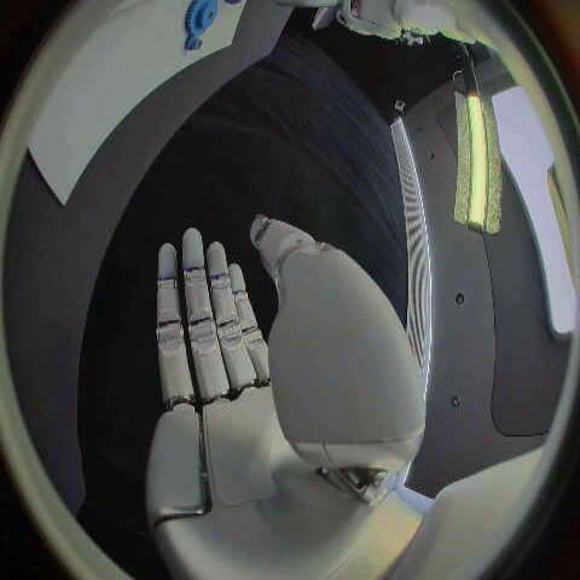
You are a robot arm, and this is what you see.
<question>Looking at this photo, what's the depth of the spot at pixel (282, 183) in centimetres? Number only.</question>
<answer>74.4</answer>
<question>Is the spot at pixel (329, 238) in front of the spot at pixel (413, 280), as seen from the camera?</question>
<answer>Yes.</answer>
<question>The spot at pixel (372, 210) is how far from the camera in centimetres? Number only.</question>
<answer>108.6</answer>
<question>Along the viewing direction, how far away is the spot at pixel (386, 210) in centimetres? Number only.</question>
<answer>119.3</answer>
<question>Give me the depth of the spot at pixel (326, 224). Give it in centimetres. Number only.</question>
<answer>84.5</answer>
